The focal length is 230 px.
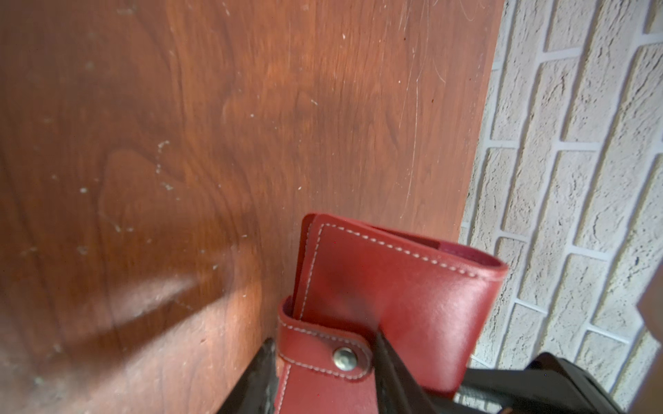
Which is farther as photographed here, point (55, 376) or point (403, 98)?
point (403, 98)

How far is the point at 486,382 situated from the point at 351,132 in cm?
14.0

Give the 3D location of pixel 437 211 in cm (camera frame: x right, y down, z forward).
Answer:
(15.0, -0.5, 31.2)

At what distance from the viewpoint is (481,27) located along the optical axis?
28.6cm

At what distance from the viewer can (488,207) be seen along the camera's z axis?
0.44 metres

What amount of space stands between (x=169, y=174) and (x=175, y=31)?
0.04 m

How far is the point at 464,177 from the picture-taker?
372mm

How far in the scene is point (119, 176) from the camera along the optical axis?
0.240 ft

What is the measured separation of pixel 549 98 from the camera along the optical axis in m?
0.36

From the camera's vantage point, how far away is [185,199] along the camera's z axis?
88 millimetres

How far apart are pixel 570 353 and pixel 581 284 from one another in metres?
0.12

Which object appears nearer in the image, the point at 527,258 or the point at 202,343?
the point at 202,343

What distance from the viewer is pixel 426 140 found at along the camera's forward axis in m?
0.24

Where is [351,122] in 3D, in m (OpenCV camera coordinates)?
(0.016, -0.055, 0.148)

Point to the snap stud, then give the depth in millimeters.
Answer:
[344,358], 85 millimeters

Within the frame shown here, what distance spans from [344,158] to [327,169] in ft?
0.06

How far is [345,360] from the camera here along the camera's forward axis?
8.5 centimetres

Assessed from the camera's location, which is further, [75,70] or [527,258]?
[527,258]
